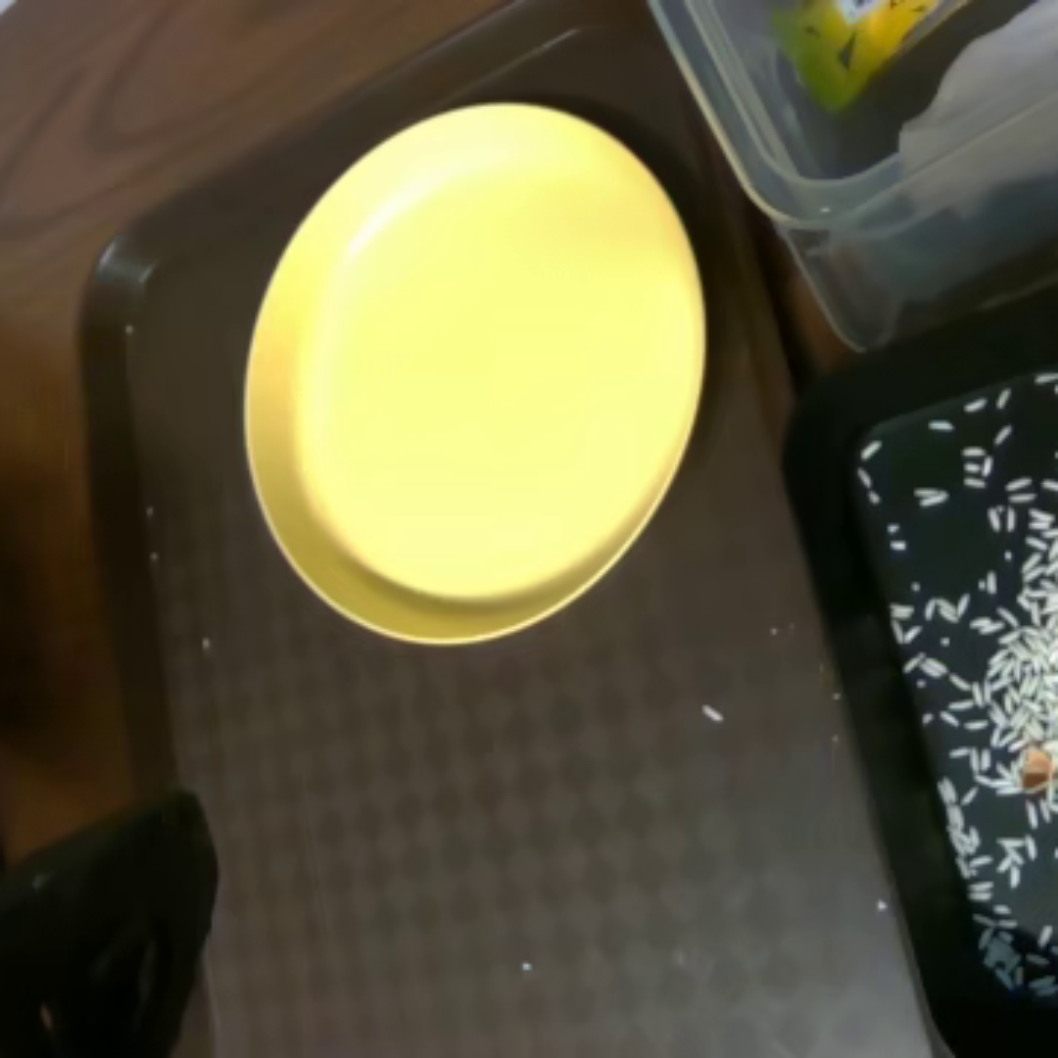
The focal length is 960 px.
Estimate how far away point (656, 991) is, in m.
0.292
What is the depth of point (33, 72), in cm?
46.3
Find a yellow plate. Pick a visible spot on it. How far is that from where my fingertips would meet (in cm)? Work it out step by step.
Where the fingertips would meet: pixel (668, 875), depth ≈ 9.5 cm
Yellow plate: pixel (480, 354), depth ≈ 33.6 cm
Ahead = object depth - fingertip depth = 33.6 - 9.5 = 24.1 cm
Right of the fingertips ≈ -6.6 cm
Down from the fingertips ≈ -9.5 cm
Straight-line distance = sqrt(ahead^2 + right^2 + down^2) = sqrt(24.1^2 + (-6.6)^2 + (-9.5)^2) = 26.7 cm
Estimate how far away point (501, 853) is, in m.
0.318
